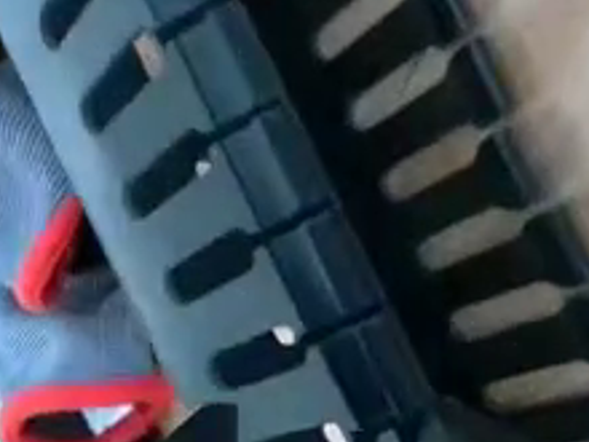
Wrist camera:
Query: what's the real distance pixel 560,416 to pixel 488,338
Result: 0.017 m
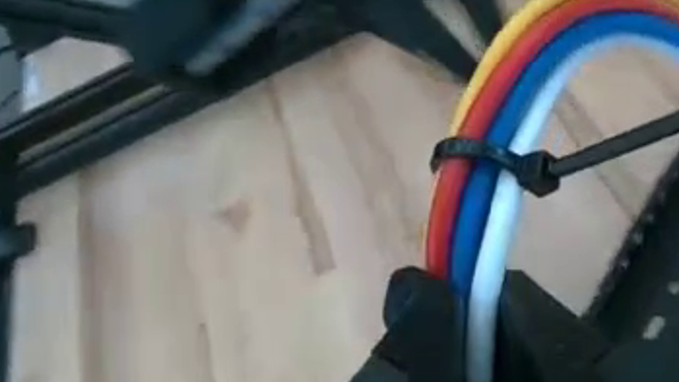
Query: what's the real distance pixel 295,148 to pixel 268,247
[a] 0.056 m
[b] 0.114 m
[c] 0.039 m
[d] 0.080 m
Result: d
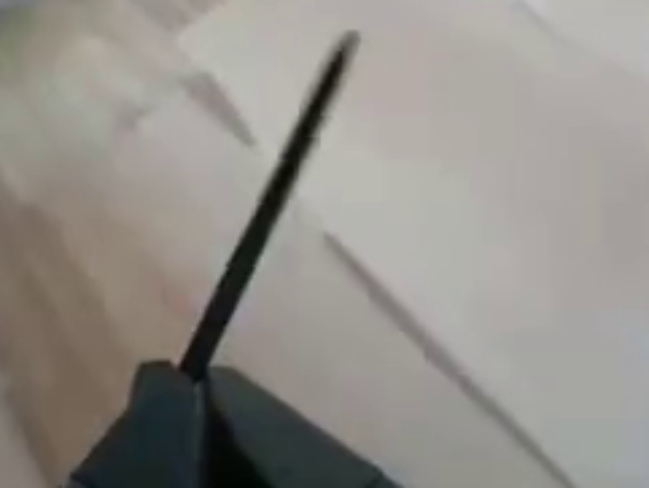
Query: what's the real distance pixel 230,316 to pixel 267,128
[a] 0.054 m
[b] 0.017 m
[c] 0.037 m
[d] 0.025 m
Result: c
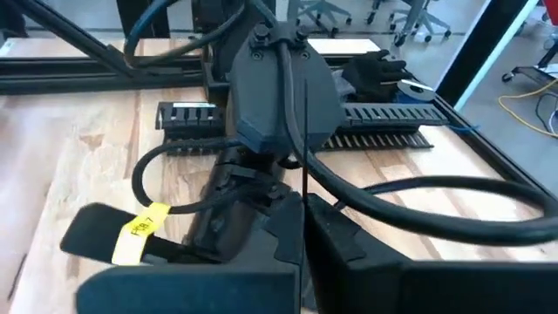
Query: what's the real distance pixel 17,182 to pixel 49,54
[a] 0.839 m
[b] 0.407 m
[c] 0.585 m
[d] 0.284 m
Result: d
